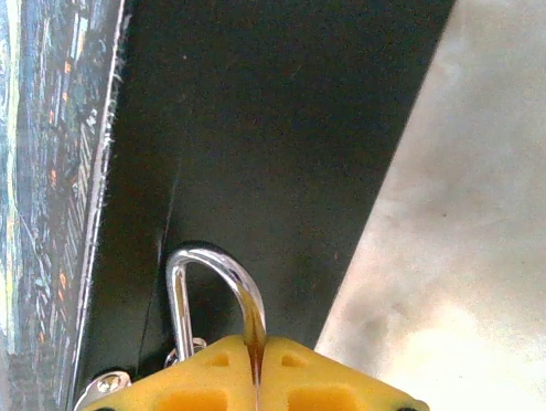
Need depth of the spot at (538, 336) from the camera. About 4.0 inches.
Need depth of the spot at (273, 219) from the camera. About 4.2 inches.
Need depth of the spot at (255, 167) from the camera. About 3.7 inches.
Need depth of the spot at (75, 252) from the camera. About 3.3 inches.
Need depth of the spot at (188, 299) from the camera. About 3.7 inches.
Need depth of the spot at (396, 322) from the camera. About 5.1 inches.
